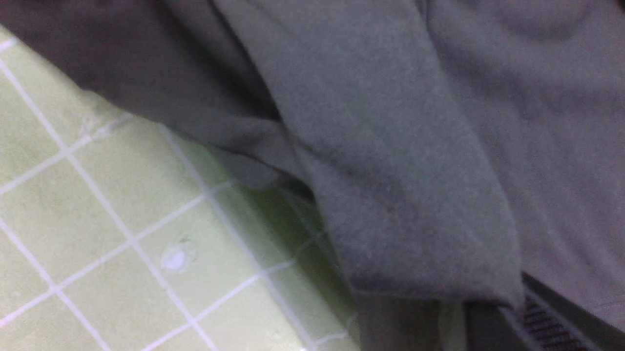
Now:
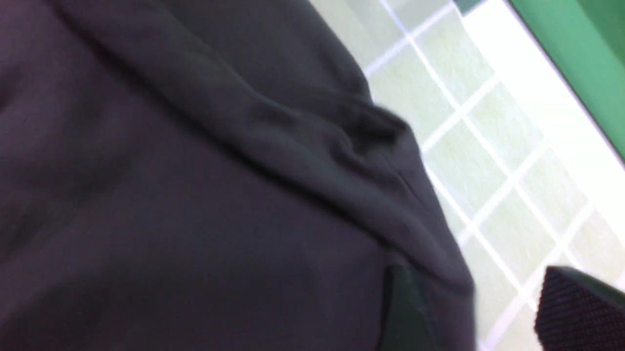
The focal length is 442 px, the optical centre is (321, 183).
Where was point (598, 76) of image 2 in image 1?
out of view
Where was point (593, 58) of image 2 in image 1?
out of view
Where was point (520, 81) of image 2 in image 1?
out of view
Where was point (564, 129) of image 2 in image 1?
out of view
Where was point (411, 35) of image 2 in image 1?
out of view
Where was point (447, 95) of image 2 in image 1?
out of view
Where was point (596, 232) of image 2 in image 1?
out of view
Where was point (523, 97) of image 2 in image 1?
out of view
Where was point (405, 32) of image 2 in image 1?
out of view
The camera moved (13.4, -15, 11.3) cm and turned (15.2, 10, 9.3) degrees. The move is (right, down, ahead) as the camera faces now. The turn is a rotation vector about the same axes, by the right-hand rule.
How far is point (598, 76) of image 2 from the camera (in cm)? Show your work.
Match in image 1: out of view, so can't triangulate
Depth by eye ≈ 27.0 cm
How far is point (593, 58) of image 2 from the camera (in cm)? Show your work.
Match in image 1: out of view, so can't triangulate
Depth by eye ≈ 26.7 cm
